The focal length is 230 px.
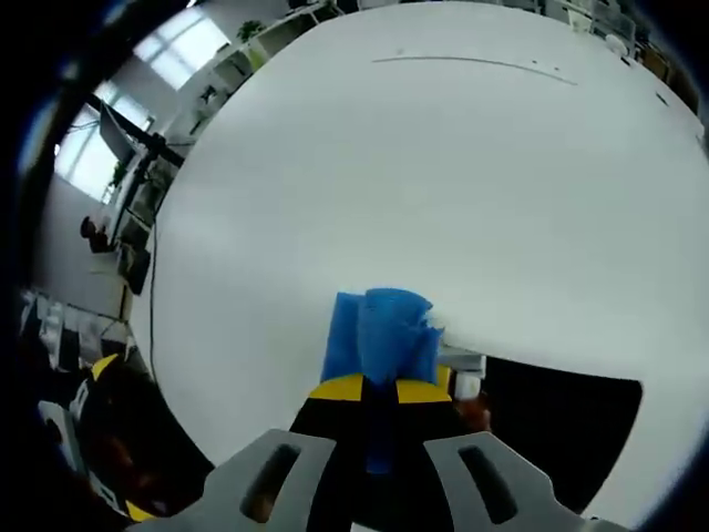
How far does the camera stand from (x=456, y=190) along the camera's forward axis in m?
0.151

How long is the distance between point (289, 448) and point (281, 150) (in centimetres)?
27.6

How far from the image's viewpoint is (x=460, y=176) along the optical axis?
153 mm

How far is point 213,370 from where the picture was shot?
0.600 feet

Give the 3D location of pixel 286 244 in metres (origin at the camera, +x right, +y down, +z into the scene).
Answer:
(-0.069, -0.022, 0.187)

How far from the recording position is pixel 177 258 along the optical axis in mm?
263

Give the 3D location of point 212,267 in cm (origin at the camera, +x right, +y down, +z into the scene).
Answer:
(-17.5, -0.3, 22.0)

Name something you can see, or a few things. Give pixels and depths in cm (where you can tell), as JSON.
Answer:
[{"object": "blue cloth", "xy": [379, 333], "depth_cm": 10.1}, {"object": "mirror", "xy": [565, 427]}, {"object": "white table", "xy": [442, 166], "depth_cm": 15.9}]

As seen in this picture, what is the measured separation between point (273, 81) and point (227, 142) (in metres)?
0.190

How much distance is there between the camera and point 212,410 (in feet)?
0.565

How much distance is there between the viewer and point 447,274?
0.455 ft

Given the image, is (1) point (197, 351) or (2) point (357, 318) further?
(1) point (197, 351)

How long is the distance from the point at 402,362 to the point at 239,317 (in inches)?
6.16

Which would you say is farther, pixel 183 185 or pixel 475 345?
pixel 183 185

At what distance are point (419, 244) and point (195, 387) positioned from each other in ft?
0.915

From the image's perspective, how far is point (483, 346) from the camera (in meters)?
0.120

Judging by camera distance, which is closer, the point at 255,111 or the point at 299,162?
the point at 299,162

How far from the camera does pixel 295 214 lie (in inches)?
7.61
